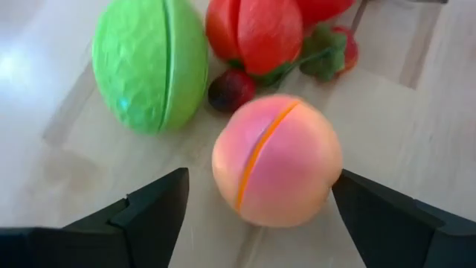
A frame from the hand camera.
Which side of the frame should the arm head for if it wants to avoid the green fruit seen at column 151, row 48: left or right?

Right

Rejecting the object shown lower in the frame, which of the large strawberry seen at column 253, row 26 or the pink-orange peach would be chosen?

The large strawberry

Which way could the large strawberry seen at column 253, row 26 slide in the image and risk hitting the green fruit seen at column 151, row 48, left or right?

Left

